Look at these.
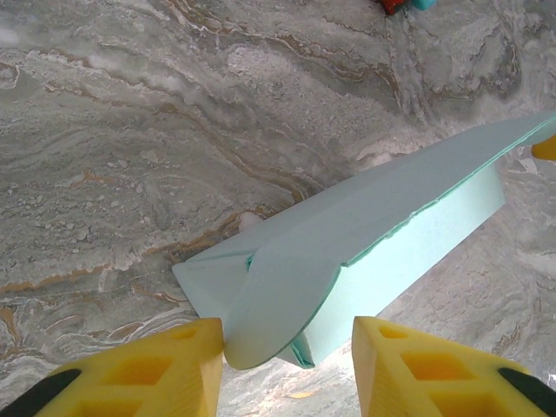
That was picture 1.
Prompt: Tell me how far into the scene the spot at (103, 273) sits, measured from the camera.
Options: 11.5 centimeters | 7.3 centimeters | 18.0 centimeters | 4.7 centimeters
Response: 18.0 centimeters

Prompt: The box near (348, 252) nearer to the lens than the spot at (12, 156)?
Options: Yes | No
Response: Yes

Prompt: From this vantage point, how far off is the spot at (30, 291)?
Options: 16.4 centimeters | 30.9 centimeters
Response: 16.4 centimeters

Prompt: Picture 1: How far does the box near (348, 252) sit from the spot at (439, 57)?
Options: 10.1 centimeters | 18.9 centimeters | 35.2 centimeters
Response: 35.2 centimeters

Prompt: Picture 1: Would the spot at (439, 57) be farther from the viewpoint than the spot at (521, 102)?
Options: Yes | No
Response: No

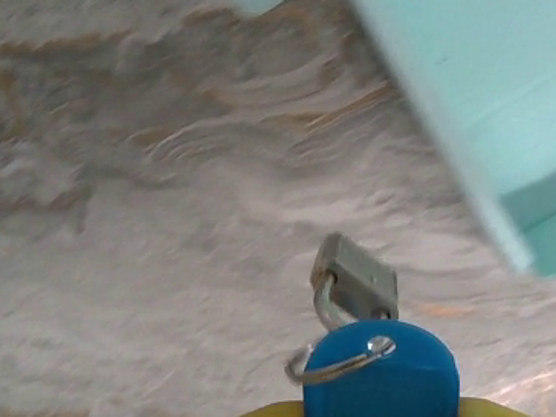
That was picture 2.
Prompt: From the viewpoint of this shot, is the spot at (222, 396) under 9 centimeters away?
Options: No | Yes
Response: No

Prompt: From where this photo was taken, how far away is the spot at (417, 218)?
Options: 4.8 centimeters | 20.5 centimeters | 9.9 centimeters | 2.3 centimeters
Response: 20.5 centimeters

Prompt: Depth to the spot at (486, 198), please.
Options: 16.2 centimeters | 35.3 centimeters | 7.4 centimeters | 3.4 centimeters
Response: 16.2 centimeters

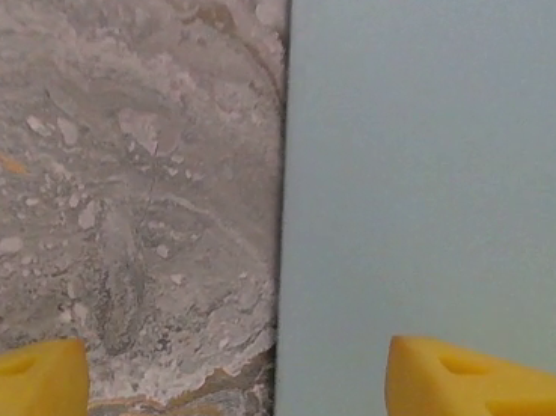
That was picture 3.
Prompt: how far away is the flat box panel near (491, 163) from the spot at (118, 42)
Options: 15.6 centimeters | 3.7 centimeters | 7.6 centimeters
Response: 7.6 centimeters

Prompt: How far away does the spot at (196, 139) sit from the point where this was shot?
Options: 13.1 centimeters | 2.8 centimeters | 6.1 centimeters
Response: 13.1 centimeters

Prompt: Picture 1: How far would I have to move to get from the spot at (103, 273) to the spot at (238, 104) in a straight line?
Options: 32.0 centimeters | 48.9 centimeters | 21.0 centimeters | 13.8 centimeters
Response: 13.8 centimeters

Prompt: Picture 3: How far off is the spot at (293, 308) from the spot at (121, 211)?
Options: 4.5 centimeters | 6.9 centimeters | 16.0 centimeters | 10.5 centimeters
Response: 4.5 centimeters

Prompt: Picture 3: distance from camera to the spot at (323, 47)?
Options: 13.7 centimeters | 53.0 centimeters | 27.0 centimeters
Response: 13.7 centimeters

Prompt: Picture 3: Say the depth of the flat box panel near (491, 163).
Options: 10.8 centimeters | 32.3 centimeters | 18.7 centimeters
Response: 10.8 centimeters

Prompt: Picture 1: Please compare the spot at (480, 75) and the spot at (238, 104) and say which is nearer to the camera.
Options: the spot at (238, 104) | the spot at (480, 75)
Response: the spot at (238, 104)

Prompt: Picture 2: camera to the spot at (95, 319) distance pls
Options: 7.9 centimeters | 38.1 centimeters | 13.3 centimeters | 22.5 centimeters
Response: 22.5 centimeters

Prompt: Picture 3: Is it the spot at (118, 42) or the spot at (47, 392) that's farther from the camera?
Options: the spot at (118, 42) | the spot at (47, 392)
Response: the spot at (118, 42)

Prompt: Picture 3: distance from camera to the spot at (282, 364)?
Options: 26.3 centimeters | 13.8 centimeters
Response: 13.8 centimeters

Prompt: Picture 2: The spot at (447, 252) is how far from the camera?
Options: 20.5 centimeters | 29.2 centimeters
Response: 20.5 centimeters

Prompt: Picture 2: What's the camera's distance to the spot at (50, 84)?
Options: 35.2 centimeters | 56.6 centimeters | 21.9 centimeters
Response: 21.9 centimeters

